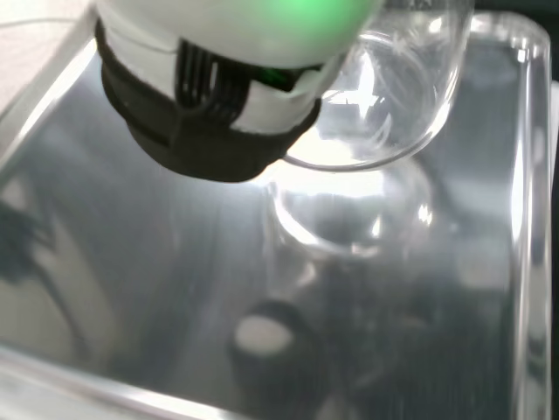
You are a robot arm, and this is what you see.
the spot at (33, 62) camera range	31.8 cm
